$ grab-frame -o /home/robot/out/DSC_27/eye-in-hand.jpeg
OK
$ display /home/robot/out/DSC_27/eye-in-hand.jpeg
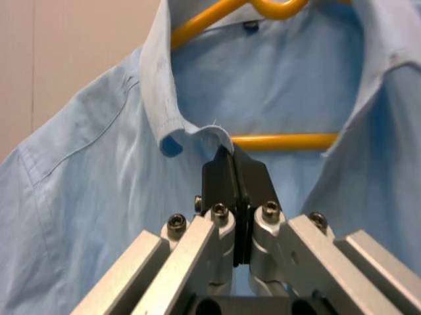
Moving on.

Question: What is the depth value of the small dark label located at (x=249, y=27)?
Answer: 20.3 cm

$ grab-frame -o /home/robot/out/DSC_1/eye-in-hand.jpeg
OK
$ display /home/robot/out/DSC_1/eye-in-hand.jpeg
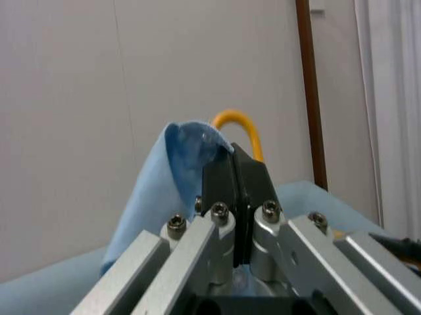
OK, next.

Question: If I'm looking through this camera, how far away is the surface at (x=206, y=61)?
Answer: 75.7 cm

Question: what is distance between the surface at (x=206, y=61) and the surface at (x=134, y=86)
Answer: 25.6 cm

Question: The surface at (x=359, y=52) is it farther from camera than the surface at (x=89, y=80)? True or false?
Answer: true

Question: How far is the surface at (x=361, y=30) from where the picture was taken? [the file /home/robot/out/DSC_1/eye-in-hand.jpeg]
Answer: 101.5 cm

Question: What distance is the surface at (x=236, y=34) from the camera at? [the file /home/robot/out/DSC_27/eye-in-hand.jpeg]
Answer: 20.5 cm

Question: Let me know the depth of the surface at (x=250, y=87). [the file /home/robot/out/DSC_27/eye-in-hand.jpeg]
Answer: 20.1 cm

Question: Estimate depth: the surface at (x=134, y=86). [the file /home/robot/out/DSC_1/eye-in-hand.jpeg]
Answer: 67.4 cm

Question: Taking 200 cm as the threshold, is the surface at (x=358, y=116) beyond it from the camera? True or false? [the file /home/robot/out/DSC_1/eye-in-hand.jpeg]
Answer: false

